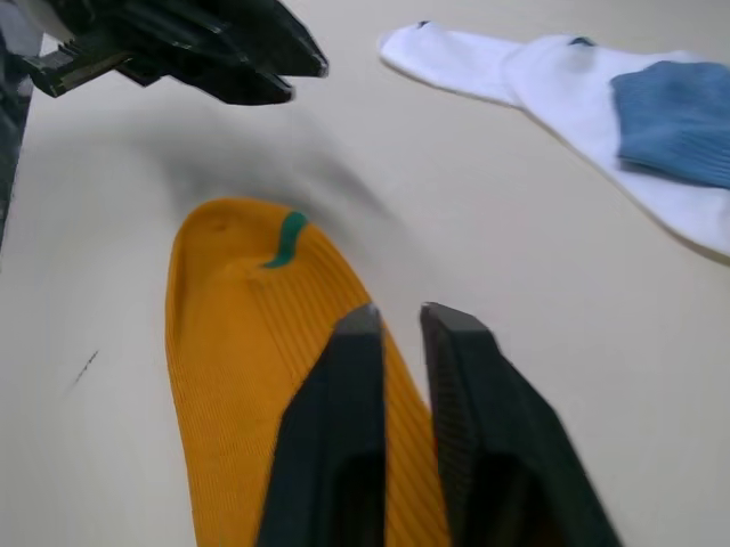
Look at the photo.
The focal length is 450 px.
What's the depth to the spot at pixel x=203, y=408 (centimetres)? 15.3 centimetres
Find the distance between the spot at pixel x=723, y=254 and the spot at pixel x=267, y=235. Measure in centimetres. 19.6 centimetres
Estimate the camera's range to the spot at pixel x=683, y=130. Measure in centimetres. 21.3 centimetres
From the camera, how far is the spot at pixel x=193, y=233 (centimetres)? 20.2 centimetres
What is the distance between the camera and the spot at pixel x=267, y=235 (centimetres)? 20.2 centimetres
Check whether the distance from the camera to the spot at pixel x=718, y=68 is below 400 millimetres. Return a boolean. true
